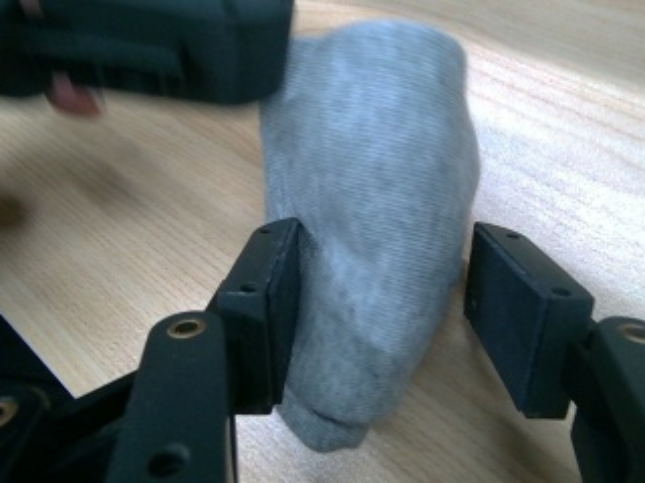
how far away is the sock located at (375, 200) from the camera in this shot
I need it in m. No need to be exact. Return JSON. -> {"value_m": 0.07}
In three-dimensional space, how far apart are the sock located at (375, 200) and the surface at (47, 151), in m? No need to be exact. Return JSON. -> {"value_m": 0.16}
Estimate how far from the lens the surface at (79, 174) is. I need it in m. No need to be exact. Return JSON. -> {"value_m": 0.17}
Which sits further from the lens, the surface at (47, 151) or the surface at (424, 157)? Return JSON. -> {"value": "surface at (47, 151)"}
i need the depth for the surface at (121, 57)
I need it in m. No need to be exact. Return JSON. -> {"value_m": 0.07}
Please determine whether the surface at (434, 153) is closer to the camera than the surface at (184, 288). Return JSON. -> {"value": true}
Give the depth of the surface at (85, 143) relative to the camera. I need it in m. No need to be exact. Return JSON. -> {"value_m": 0.17}
